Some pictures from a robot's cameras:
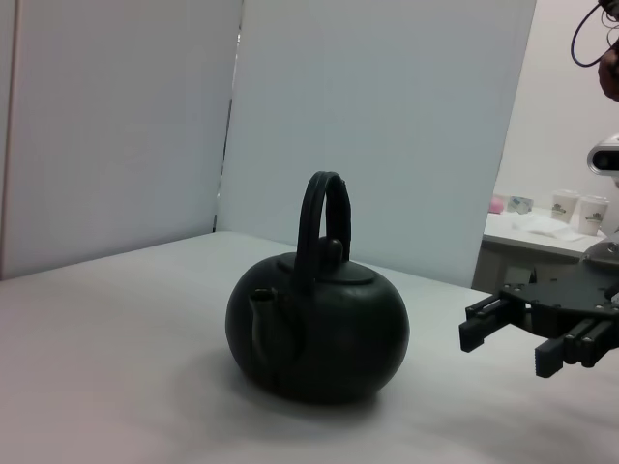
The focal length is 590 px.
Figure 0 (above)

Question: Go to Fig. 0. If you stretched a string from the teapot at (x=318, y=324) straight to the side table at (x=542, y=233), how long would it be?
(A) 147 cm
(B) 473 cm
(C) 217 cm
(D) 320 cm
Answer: A

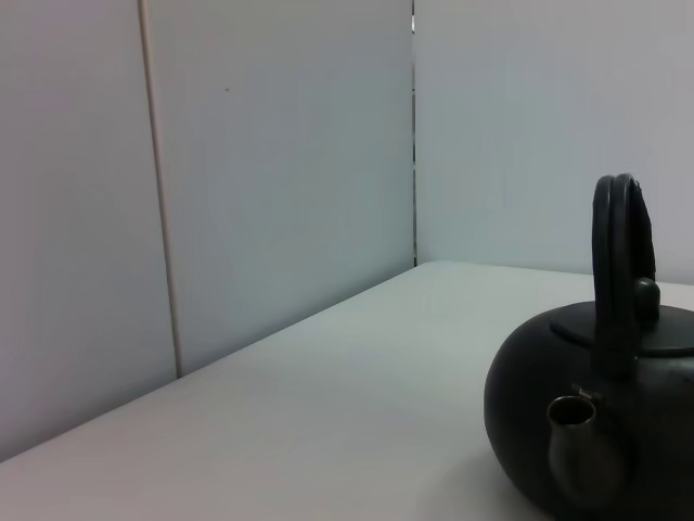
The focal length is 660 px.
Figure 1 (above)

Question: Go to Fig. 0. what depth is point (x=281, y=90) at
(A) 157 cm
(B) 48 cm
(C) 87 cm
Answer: C

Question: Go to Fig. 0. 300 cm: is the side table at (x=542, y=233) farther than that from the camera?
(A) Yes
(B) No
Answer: B

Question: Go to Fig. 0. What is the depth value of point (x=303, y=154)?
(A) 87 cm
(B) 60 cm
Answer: A

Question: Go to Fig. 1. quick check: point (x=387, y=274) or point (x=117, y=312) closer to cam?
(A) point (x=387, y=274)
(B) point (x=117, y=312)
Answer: B

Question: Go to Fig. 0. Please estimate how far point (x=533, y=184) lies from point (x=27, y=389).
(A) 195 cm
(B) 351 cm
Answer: A

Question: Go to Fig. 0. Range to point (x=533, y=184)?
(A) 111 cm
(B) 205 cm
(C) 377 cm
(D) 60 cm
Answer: B

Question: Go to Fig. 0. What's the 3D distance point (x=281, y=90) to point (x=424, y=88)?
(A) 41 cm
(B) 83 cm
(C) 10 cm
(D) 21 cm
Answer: D

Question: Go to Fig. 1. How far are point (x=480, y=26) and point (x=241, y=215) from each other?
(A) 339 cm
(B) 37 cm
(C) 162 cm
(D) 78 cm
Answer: B

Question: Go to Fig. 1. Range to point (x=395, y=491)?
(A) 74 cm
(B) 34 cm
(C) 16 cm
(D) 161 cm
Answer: B

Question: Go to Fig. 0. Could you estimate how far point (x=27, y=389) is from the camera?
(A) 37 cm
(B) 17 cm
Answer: A

